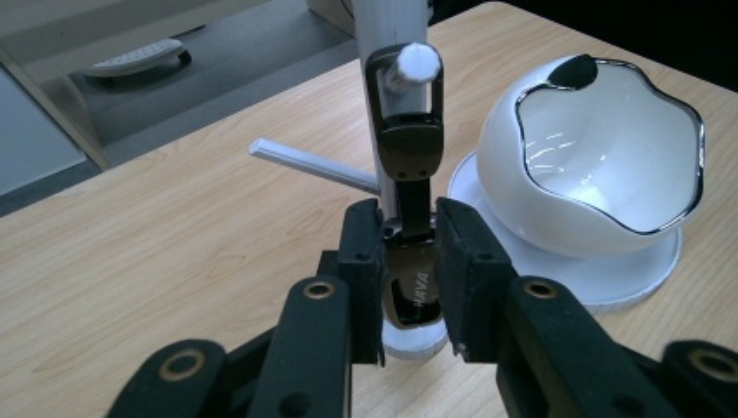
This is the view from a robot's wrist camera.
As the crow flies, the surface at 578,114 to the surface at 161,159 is 38.5 cm.
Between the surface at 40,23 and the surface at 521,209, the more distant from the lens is the surface at 40,23.
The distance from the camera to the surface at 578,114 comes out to 27.7 cm.
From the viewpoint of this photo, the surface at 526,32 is 48.4 cm away.
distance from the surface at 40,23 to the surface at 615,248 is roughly 139.7 cm
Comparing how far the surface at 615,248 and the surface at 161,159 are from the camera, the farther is the surface at 161,159.
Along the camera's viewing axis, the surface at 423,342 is 23.5 cm out.
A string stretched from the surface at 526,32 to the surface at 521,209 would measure 36.1 cm.
